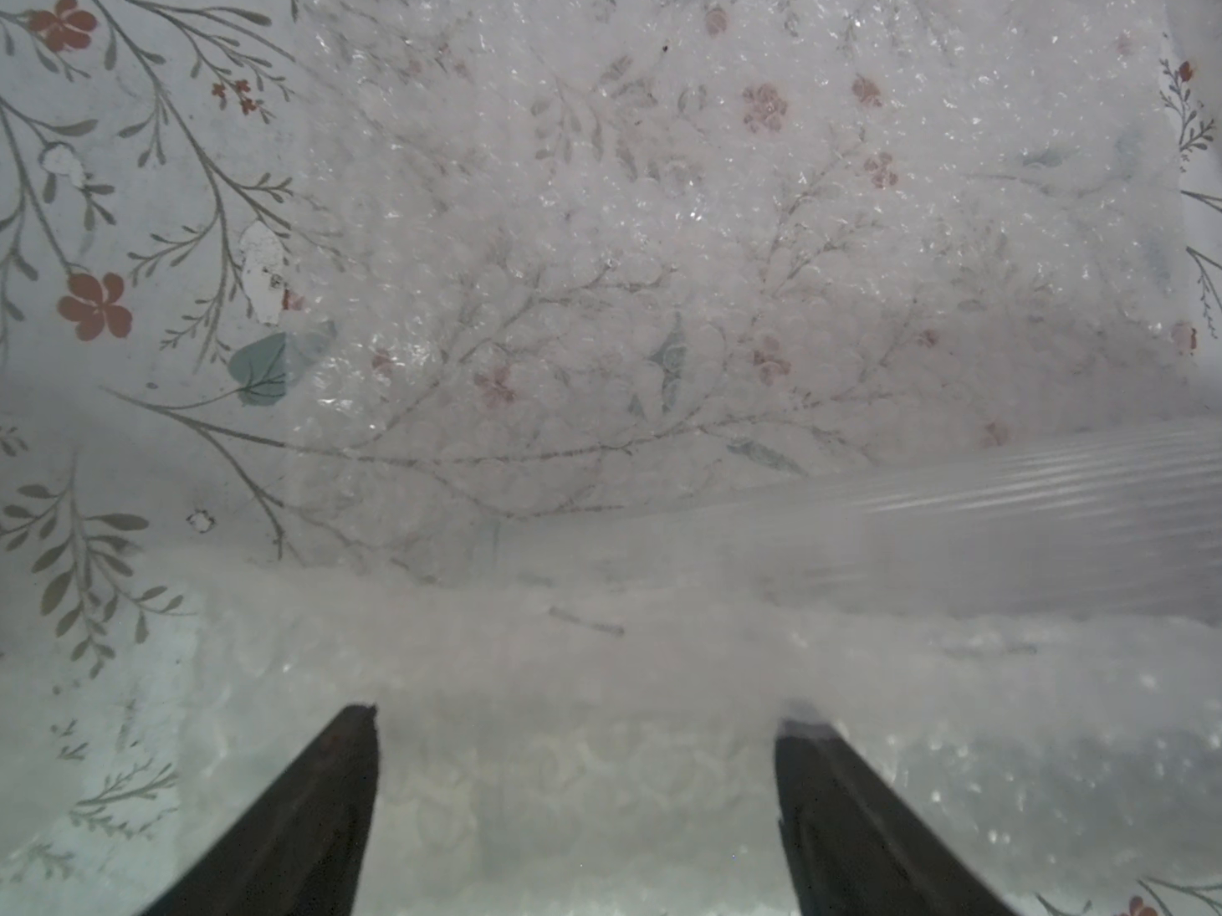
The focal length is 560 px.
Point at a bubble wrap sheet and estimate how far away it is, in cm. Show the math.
Position in the image: (747, 192)
Endpoints: (321, 248), (1176, 248)
Apparent span = 1176 - 321 = 855 px
Real span ≈ 29.6 cm
Distance = focal length * real span / apparent span = 560 * 29.6 / 855 = 19.4 cm
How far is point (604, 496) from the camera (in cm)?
16.9
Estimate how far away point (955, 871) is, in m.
0.060
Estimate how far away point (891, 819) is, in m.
0.067
